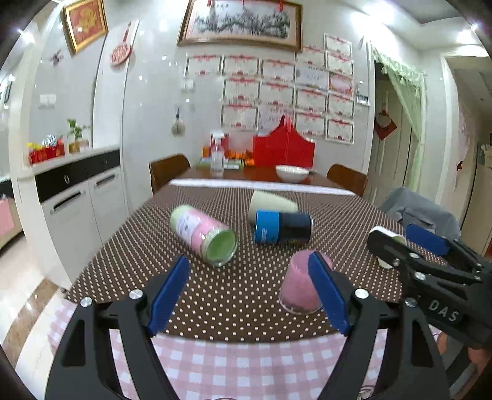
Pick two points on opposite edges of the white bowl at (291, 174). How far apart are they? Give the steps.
Real size ≈ 15.1 cm
Edges: (276, 172), (307, 176)
Apparent size = sqrt((307 - 276)^2 + (176 - 172)^2) = 31 px
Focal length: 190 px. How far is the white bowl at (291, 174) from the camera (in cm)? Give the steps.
Depth = focal length * real size / apparent size = 190 * 15.1 / 31 = 92.5 cm
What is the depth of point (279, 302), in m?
0.239
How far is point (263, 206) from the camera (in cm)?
41.1
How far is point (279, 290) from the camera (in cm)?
26.2
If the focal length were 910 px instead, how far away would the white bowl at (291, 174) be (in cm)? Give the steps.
Depth = focal length * real size / apparent size = 910 * 15.1 / 31 = 443.3 cm
